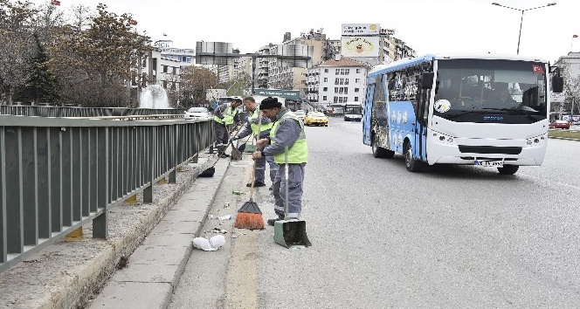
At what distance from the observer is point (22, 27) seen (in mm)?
52938

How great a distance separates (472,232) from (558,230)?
1.16 meters

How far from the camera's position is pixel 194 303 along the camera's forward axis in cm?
412

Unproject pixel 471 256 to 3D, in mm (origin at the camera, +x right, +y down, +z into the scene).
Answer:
(1804, 1013, 5637)

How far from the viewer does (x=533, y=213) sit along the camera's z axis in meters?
8.10

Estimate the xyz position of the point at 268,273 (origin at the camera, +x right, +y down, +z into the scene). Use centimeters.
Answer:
(-19, 104, 496)

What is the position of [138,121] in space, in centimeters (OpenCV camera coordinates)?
(-154, -33, 577)

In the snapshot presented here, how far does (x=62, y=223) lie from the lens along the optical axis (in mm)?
3701

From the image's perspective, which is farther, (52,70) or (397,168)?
(52,70)

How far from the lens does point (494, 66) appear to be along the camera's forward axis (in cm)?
1212

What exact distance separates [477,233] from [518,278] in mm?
1854

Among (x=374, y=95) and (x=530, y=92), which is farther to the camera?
(x=374, y=95)

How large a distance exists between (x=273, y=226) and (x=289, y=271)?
1.77 meters

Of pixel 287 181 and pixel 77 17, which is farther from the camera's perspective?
pixel 77 17

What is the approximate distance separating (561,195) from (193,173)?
6455 millimetres

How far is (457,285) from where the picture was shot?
4660 millimetres

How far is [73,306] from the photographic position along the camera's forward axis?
11.4 ft

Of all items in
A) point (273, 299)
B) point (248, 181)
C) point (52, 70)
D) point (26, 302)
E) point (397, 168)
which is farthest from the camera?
point (52, 70)

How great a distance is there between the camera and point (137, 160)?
5.88m

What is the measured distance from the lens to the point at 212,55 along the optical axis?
36844mm

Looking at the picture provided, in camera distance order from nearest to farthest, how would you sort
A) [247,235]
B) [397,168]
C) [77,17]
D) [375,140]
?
1. [247,235]
2. [397,168]
3. [375,140]
4. [77,17]

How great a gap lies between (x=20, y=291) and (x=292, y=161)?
12.3 ft

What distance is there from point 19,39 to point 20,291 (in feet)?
162
